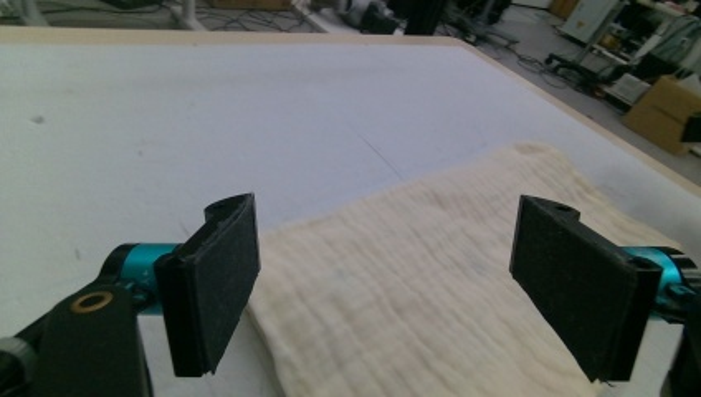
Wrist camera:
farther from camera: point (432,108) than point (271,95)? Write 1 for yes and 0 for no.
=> 1
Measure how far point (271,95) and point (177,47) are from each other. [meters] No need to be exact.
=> Straight line: 0.10 m.
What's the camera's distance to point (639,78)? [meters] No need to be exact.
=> Approximately 2.82 m.
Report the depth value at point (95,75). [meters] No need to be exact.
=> Roughly 0.24 m from the viewpoint.
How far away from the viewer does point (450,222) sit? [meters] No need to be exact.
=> About 0.24 m from the camera.
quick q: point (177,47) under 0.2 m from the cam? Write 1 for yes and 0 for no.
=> 0
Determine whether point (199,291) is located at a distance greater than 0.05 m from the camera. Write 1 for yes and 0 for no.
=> 1
